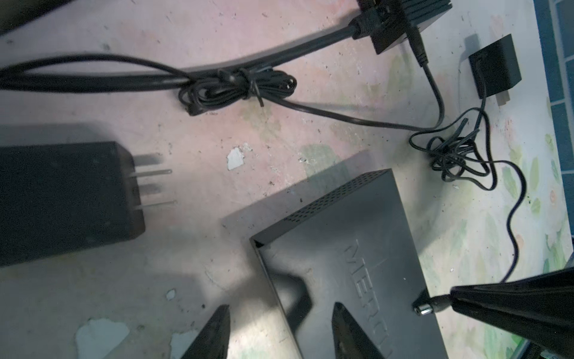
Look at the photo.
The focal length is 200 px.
<question>Using a camera frame where z increases straight out from the lens, is the z value of the small black adapter at (494, 65) smaller than that of the black barrel plug?</question>
<answer>no</answer>
<question>Looking from the camera, where would a wedge on the black barrel plug stop it from drifting sideways into the black power adapter at (68, 202), right or left?</question>
<answer>left</answer>
<question>Exchanging the small black adapter at (494, 65) with the black power adapter at (68, 202), does the small black adapter at (494, 65) travel toward the image's left or right side?</question>
<answer>left</answer>
<question>To centre the black barrel plug in a zoomed-in view, which direction should the view window pan, left or right?</question>
<answer>right</answer>
<question>Suppose a sound pulse were emitted from the camera. Which would it hit sooner, the black barrel plug or the small black adapter at (494, 65)?</question>
<answer>the black barrel plug</answer>
